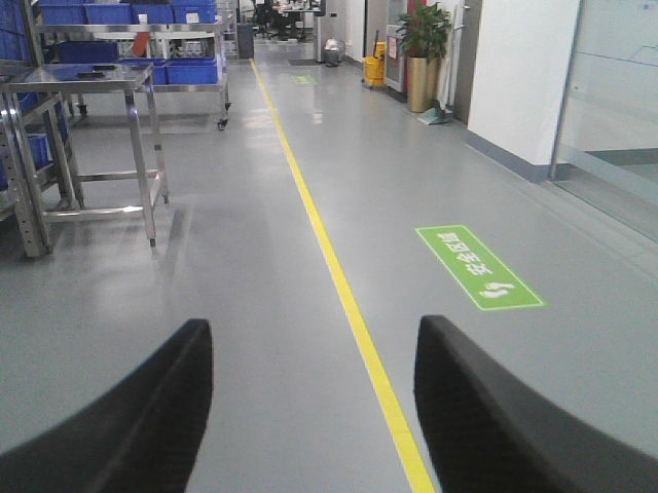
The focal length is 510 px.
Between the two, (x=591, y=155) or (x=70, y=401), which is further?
(x=591, y=155)

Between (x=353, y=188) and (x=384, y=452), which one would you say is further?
(x=353, y=188)

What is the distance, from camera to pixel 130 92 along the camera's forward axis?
2.141 metres

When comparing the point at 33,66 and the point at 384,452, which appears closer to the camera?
the point at 384,452

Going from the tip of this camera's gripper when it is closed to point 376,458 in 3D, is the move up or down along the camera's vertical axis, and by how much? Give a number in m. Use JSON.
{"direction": "down", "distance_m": 0.577}

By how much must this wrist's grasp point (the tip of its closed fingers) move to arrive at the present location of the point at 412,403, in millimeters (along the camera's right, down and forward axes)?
(273, 497, 1390)

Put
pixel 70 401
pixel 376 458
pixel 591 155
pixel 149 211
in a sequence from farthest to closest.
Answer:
pixel 591 155
pixel 149 211
pixel 70 401
pixel 376 458

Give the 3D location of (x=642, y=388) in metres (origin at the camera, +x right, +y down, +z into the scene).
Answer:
(0.983, 0.502, 1.571)

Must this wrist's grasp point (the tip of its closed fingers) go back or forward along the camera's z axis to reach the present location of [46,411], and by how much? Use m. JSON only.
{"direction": "forward", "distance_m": 1.354}

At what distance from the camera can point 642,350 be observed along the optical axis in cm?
173.8

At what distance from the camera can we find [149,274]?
2.180 meters

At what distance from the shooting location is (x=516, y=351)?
5.660 feet

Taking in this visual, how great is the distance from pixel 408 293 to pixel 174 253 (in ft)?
3.569

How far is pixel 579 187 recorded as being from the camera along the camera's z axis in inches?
120.14

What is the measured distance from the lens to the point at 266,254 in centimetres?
235.0

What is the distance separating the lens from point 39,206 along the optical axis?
2283 mm

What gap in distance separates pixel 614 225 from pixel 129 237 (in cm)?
247.0

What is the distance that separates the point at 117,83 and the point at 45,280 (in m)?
0.878

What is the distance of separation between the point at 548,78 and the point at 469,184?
0.766 m

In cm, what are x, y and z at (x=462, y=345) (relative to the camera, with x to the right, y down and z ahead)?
(2.9, 2.5, 10.4)

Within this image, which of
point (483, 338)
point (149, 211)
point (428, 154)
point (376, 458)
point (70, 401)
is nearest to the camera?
point (376, 458)

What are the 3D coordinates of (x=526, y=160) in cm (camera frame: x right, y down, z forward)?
(133.9, -41.7, 332.3)

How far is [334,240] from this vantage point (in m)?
2.475

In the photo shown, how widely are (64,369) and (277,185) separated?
1783 millimetres

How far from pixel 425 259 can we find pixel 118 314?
1.307 meters

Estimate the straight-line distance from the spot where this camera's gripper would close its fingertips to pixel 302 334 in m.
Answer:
1.722

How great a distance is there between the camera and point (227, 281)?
2125mm
